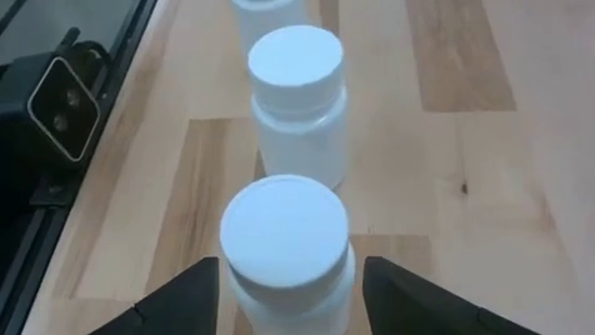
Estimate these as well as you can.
vertical offset of the bottle cap near (295, 60) from the tool axis in the end effector's frame? Tell me briefly. -> Offset is 5.2 cm up.
Q: lateral offset of the bottle cap near (295, 60) from the end effector's fingertips. Tell me briefly. -> 0.5 cm right.
Measured only along the gripper's pointing direction, how far away from the fingertips is the bottle cap near (295, 60)? Tell me briefly. -> 6.0 cm along the approach axis.
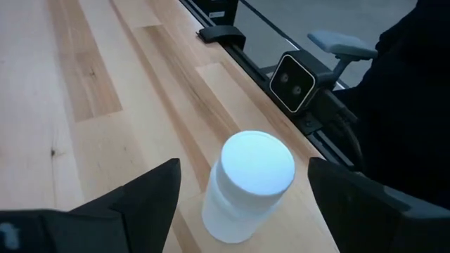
Q: lateral offset of the bottle from the end effector's fingertips. Tell me briefly. -> 0.1 cm right.
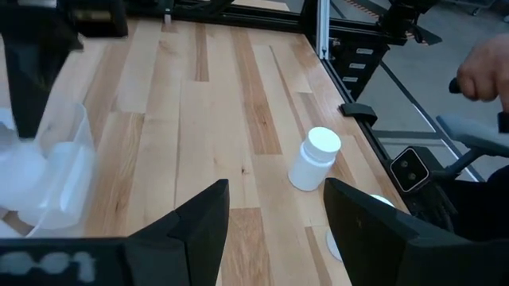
Q: lateral offset of the bottle near (320, 146) from the end effector's fingertips. Tell me briefly. -> 5.4 cm right.
